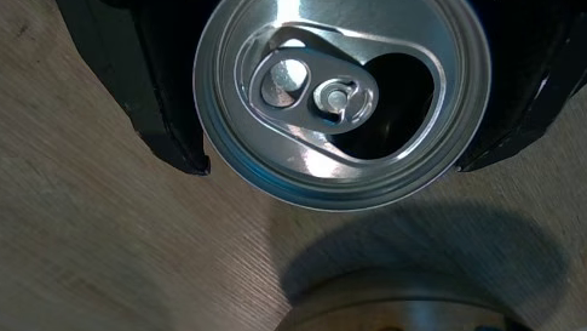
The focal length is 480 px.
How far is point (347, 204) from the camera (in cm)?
10.2
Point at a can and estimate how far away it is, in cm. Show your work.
Position in the image: (341, 75)
Endpoints: (194, 67), (490, 67)
Apparent size = 490 - 194 = 296 px
Physical size ≈ 4.8 cm
Depth = focal length × physical size / apparent size = 480 × 4.8 / 296 = 7.8 cm
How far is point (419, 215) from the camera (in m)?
0.26
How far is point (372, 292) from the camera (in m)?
0.26
